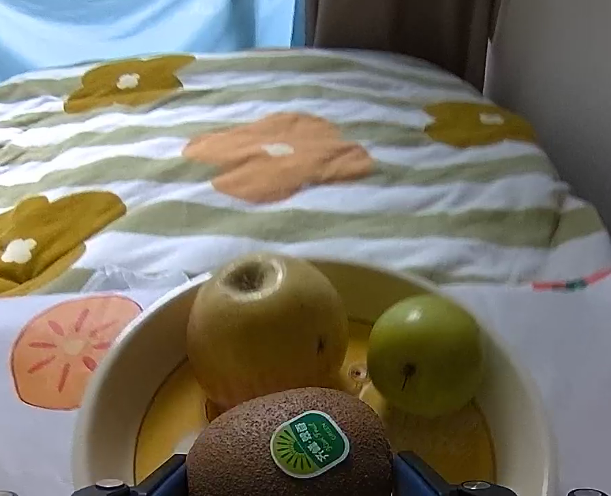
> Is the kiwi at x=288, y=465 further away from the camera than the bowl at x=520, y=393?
no
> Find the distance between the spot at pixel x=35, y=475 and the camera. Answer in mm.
That's 195 millimetres.
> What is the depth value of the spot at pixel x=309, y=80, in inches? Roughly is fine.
About 40 inches.
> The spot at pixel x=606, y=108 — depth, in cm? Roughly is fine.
Close to 86 centimetres.
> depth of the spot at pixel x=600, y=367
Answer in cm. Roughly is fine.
I'd say 26 centimetres.
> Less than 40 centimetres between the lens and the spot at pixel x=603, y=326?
yes
